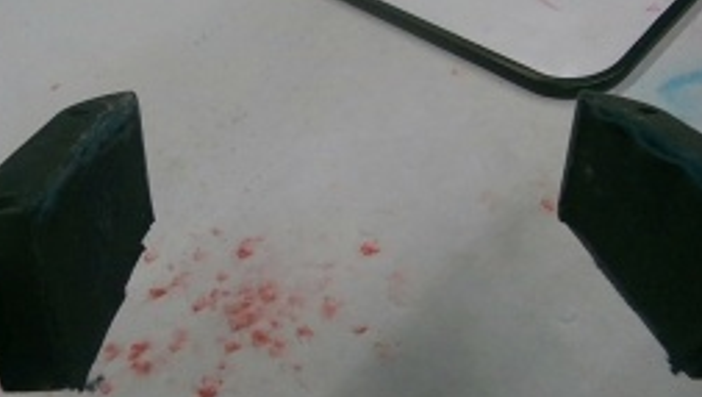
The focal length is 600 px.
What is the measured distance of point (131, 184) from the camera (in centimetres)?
10.0

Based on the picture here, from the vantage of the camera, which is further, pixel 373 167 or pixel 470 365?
pixel 373 167

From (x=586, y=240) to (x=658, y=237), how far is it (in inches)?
0.71

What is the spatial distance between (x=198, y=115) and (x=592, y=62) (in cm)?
11.8

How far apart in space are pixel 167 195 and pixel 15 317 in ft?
0.323

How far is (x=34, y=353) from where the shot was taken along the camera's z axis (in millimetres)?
76

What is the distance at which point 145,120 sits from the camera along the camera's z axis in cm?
19.0

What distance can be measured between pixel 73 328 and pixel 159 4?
0.177m

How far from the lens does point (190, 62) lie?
0.665ft

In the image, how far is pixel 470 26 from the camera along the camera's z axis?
7.36 inches

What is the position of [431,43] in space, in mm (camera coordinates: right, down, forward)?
(25, -49, 189)

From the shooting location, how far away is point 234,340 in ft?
0.468

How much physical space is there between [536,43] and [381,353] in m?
0.103

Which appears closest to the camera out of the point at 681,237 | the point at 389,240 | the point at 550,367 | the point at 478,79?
the point at 681,237

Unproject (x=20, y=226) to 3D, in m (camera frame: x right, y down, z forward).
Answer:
(-0.039, 0.003, 0.069)

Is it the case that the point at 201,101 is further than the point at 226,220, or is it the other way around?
the point at 201,101

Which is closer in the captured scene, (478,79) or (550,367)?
(550,367)

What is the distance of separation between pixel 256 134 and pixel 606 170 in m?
0.107

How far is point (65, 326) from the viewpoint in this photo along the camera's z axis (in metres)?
0.077

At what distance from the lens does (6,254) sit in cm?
7.1

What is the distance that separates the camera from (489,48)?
0.180 meters

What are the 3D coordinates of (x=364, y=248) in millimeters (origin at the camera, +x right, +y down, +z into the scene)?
(3, 12, 152)

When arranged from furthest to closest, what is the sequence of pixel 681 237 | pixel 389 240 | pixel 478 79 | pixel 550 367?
pixel 478 79 > pixel 389 240 > pixel 550 367 > pixel 681 237
